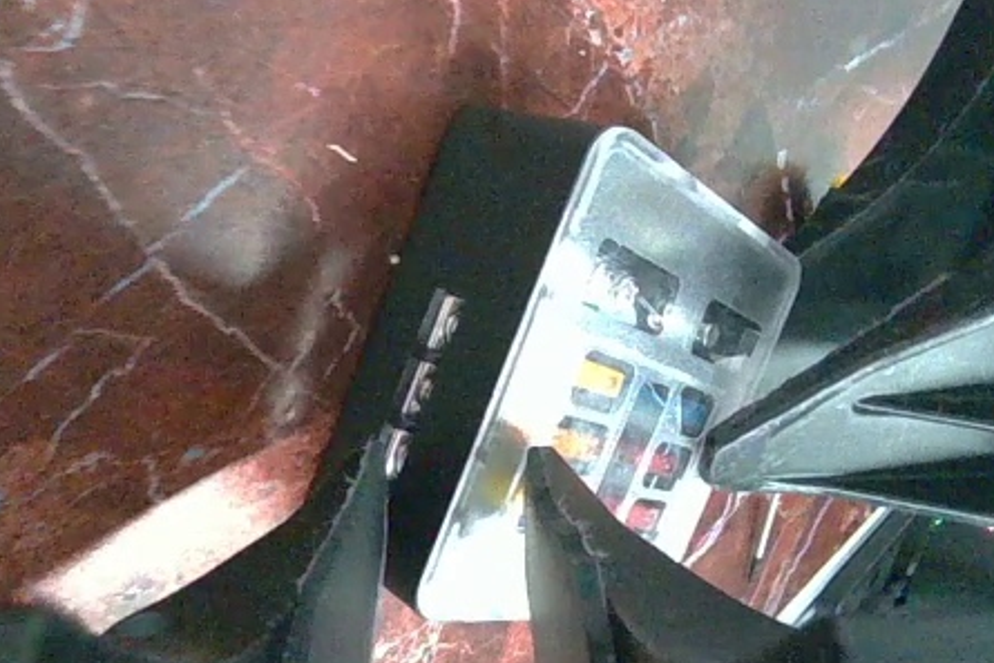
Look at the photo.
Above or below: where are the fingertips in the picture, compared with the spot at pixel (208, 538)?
In the picture, the fingertips are above the spot at pixel (208, 538).

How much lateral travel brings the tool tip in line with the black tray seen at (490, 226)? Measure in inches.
It's 0.5 in right.

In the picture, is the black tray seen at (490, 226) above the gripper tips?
Yes.

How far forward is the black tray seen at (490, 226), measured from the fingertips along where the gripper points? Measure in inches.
Roughly 1.1 in ahead of the tips.

